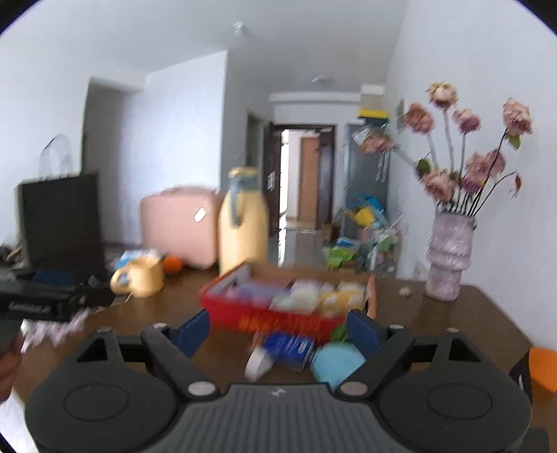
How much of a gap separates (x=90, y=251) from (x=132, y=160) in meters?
3.31

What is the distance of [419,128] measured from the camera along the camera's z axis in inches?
18.48

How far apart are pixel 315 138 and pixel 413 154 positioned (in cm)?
342.1

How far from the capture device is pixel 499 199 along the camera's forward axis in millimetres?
586

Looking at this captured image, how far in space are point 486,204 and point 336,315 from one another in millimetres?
679

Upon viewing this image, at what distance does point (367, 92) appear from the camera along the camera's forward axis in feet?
10.31

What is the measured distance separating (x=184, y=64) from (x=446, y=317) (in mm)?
3788

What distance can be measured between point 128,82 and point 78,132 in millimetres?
1112

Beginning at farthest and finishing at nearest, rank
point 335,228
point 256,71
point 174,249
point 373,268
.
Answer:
1. point 335,228
2. point 256,71
3. point 373,268
4. point 174,249

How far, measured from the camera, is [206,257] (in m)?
0.78

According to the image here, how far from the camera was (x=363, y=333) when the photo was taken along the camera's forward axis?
10.8cm

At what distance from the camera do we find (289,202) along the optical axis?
5.28 meters

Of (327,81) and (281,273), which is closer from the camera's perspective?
(281,273)

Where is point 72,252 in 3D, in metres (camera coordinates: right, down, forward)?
(-0.558, 0.001, 0.535)

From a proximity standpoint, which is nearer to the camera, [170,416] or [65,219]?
[170,416]

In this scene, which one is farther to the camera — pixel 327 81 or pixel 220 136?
pixel 327 81

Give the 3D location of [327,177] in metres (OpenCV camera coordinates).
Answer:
(0.884, -1.383, 4.649)

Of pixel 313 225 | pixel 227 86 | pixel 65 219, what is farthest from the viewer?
pixel 313 225

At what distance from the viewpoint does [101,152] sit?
10.773 feet

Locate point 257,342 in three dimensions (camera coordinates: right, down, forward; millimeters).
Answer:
(-40, 160, 441)

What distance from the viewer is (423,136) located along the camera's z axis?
56.38 inches

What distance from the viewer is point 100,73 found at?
2.02 metres

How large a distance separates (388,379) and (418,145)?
78.24 inches
